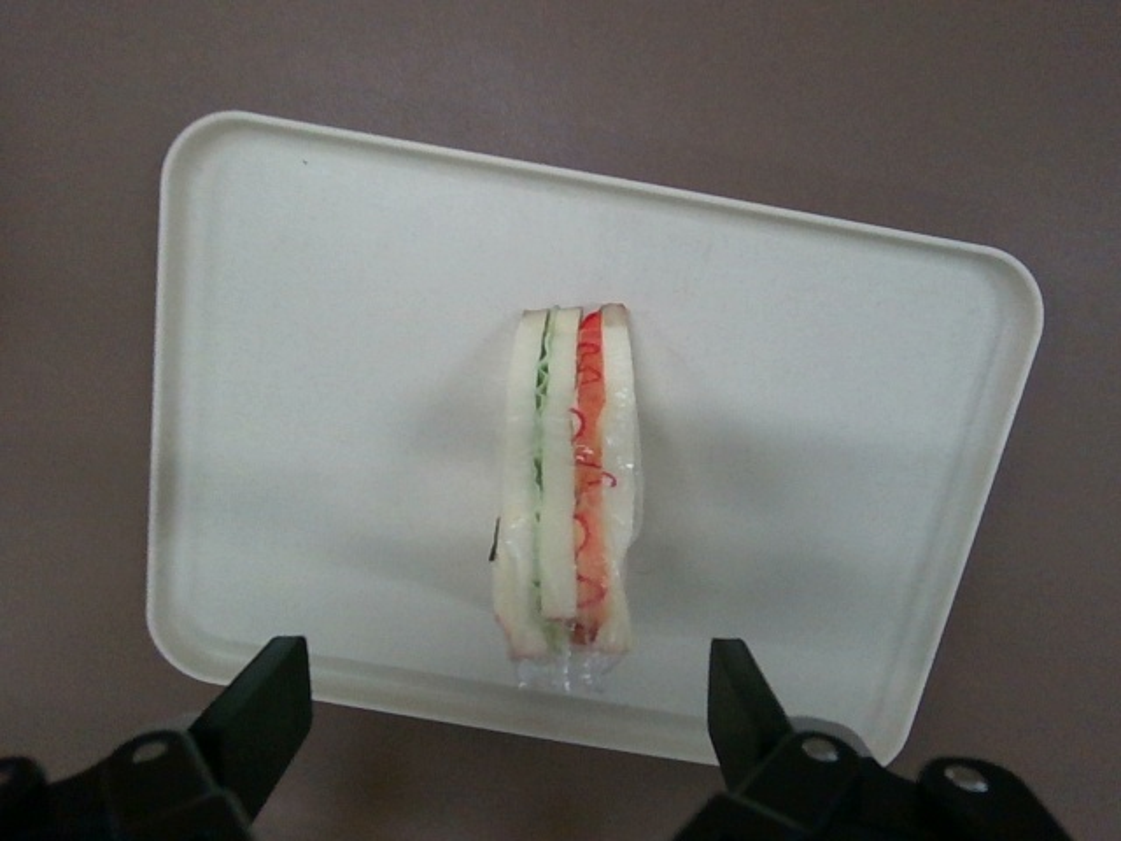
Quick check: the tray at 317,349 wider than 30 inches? no
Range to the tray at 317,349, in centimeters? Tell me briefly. Measured from the camera, the tray at 317,349 is 30.6 centimeters away.
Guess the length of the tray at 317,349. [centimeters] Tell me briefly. The longest measurement of the tray at 317,349 is around 38.2 centimeters.
